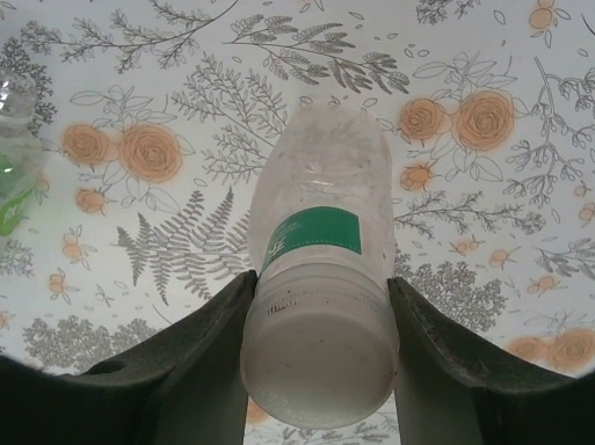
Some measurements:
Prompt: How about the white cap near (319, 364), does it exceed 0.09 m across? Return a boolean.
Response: False

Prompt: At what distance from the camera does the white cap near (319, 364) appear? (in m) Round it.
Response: About 0.11 m

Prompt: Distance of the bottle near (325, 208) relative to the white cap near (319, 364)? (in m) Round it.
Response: About 0.06 m

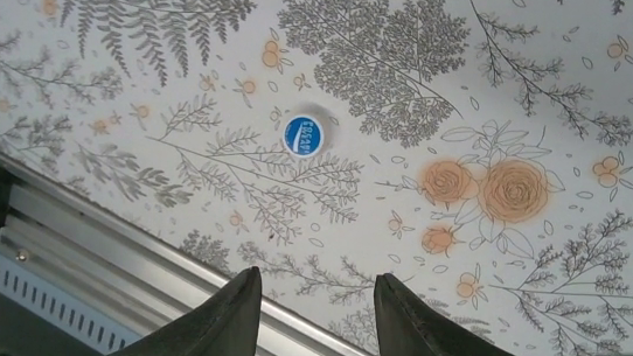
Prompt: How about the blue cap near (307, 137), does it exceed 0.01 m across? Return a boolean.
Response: True

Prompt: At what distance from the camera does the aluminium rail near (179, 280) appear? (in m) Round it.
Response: About 0.37 m

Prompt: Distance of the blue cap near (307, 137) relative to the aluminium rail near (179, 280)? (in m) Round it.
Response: About 0.17 m

